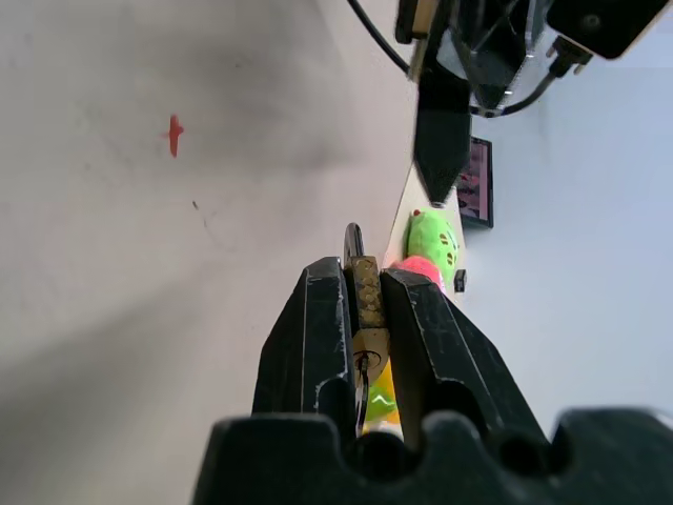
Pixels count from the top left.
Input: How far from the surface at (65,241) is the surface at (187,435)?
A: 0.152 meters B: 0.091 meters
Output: B
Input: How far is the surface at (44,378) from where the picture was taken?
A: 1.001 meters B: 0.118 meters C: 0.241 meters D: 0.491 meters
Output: B
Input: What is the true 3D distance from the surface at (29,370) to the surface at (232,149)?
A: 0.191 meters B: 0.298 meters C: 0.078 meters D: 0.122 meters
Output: D
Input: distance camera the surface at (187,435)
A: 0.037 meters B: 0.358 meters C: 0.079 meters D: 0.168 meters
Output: D
